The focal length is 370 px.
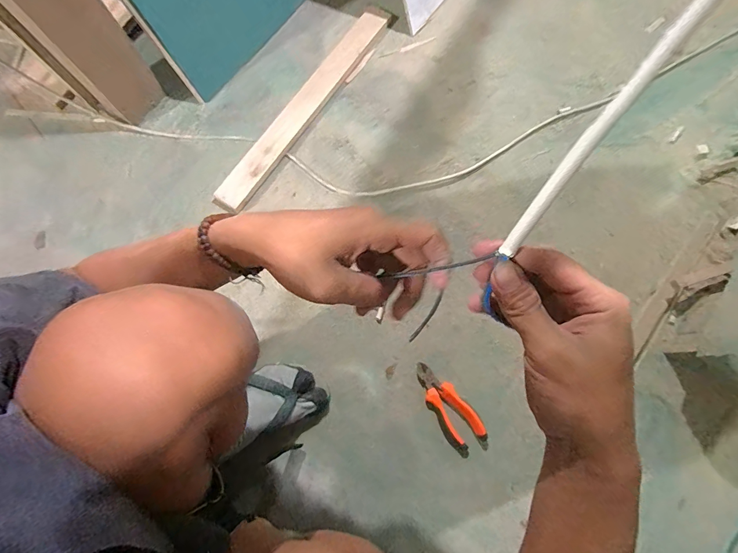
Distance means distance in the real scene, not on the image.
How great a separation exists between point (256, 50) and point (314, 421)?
2.556 feet

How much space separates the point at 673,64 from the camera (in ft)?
2.71

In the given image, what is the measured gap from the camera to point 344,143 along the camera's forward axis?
0.76m

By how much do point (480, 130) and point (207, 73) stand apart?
0.58 metres

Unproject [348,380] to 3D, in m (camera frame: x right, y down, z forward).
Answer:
(-0.036, 0.183, 0.647)

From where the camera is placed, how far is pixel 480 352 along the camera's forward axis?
66.3 centimetres

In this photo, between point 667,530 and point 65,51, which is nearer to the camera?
point 667,530

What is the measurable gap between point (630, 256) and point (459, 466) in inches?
20.15

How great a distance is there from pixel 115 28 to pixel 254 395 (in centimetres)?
68.2

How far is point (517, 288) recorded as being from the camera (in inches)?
8.87

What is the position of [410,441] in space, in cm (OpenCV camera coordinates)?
(7.1, 28.3, 63.0)

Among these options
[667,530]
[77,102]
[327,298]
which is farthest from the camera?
[77,102]

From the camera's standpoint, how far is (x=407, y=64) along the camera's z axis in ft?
2.67

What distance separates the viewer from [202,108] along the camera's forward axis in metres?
0.80

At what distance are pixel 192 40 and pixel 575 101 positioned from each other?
30.75 inches

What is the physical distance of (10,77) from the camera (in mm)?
827

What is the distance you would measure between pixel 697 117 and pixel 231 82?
3.314 feet

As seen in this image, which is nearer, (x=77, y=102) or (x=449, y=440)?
(x=449, y=440)

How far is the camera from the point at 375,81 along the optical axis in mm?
802

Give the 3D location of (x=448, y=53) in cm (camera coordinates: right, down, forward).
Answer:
(17.6, -49.7, 81.7)

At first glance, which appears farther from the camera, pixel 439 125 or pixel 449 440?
pixel 439 125

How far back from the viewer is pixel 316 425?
2.038 ft

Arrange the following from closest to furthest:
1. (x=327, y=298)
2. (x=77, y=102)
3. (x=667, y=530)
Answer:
1. (x=327, y=298)
2. (x=667, y=530)
3. (x=77, y=102)
